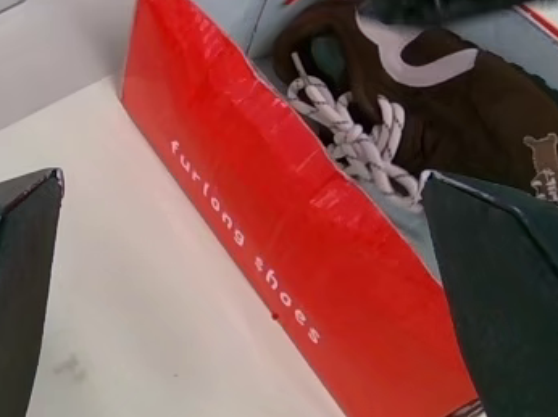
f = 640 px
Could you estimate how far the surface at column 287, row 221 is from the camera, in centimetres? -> Around 23.0 centimetres.
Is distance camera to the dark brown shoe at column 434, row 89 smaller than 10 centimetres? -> No.
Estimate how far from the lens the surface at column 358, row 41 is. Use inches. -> Around 11.5 inches.
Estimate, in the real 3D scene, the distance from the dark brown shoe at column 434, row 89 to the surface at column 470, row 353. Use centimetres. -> Around 20.8 centimetres.
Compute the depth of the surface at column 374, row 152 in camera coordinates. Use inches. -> Around 11.2 inches.
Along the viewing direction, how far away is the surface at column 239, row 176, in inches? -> Around 9.5 inches.
